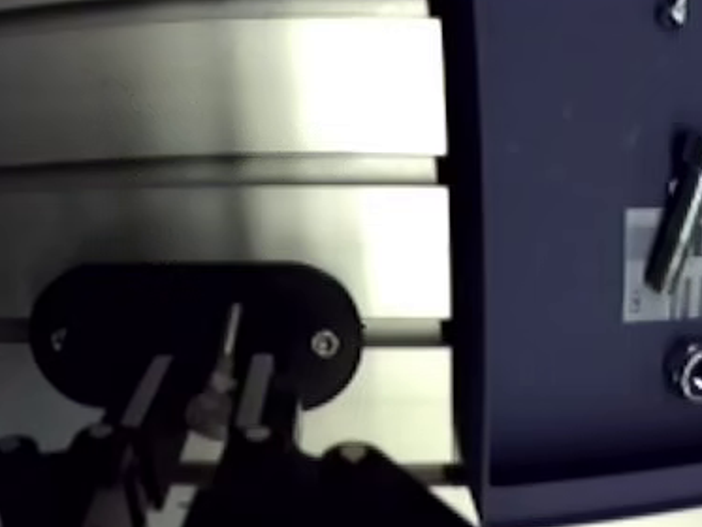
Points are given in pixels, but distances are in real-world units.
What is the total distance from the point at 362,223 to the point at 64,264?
94mm

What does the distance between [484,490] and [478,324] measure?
0.160 feet

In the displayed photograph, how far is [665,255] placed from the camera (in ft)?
0.666

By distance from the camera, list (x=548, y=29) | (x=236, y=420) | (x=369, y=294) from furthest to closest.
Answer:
(x=369, y=294) → (x=548, y=29) → (x=236, y=420)

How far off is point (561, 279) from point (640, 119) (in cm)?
5.5

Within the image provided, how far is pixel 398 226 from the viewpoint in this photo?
8.42 inches

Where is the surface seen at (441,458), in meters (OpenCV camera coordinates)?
(0.030, 0.064, 0.230)

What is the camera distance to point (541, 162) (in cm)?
20.4

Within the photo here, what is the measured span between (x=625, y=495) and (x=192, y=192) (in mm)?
161

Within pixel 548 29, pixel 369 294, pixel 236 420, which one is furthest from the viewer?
pixel 369 294

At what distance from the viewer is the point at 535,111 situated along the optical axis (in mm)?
200

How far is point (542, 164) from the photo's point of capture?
0.669ft

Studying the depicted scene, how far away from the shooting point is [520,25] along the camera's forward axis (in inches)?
7.67

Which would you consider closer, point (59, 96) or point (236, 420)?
point (236, 420)

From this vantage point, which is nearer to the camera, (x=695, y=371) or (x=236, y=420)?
(x=236, y=420)

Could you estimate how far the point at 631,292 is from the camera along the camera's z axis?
212 millimetres

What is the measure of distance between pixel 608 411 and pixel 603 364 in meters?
0.017

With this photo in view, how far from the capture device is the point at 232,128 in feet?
0.678

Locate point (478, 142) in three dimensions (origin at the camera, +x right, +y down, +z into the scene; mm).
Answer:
(32, -31, 178)

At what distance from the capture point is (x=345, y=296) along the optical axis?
208mm

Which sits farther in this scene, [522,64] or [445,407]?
[445,407]

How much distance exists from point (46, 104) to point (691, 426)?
234 millimetres

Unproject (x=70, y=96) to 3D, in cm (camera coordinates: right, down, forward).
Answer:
(-8.5, -5.2, 20.4)
